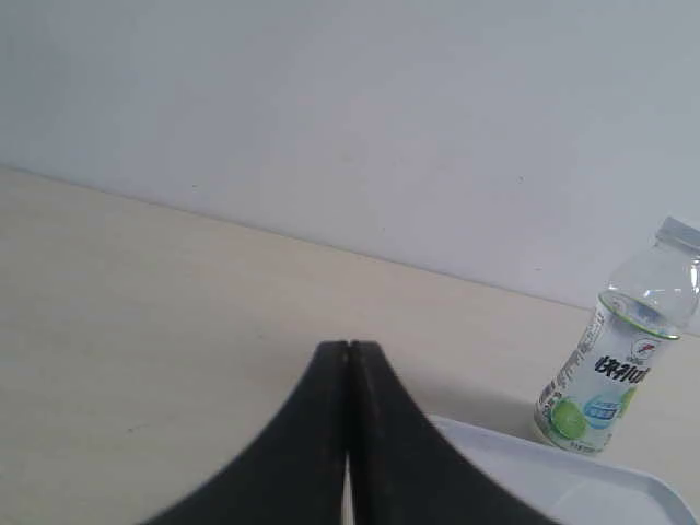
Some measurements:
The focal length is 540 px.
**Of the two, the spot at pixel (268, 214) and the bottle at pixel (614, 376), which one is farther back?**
The spot at pixel (268, 214).

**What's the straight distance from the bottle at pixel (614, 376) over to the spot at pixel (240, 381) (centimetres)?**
30.7cm.

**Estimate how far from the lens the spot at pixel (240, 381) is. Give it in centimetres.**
43.3cm.

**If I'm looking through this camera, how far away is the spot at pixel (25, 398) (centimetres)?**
35.1cm.

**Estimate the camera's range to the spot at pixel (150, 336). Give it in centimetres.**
44.4cm.

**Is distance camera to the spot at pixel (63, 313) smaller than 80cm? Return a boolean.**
True

